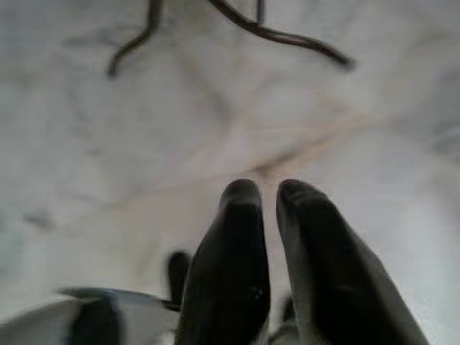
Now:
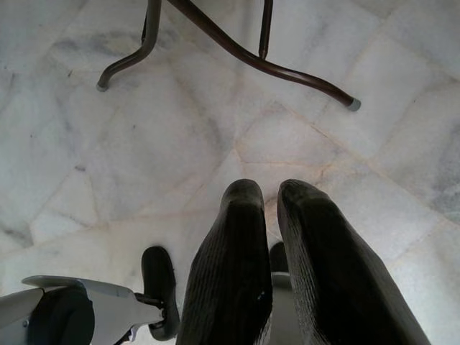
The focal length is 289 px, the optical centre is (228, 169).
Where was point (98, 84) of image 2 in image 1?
[107, 72]
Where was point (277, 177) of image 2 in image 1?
[283, 141]
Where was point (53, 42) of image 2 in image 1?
[62, 41]
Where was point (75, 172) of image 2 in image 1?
[89, 156]
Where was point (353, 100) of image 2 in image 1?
[349, 60]
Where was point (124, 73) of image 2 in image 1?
[131, 61]
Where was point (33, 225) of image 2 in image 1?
[52, 210]
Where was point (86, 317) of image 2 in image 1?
moved
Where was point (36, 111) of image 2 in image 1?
[49, 105]
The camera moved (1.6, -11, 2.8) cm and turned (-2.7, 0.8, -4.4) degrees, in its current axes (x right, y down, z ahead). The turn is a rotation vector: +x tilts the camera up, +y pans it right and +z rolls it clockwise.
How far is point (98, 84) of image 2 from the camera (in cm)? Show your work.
In image 1: (107, 72)
Lens distortion: small
Corrected for the turn = (107, 72) rotated by (2.7, -0.8, 4.4) degrees = (109, 47)
Parallax in y = 47 - 84 = -37 px
Pixels from centre = 47 - 169 = -122 px
Depth = (focal length × move down - pixels from centre × move ahead) / parallax = (289 × (-11) - (-122) × 2.8) / (-37) = (-3179 - (-341.6)) / (-37) = -2837.4 / (-37) = 76.7 cm
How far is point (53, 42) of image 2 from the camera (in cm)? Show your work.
In image 1: (62, 41)
Lens distortion: small
Corrected for the turn = (62, 41) rotated by (2.7, -0.8, 4.4) degrees = (64, 10)
Parallax in y = 10 - 42 = -32 px
Pixels from centre = 10 - 169 = -159 px
Depth = (focal length × move down - pixels from centre × move ahead) / parallax = (289 × (-11) - (-159) × 2.8) / (-32) = (-3179 - (-445.2)) / (-32) = -2733.8 / (-32) = 85.4 cm
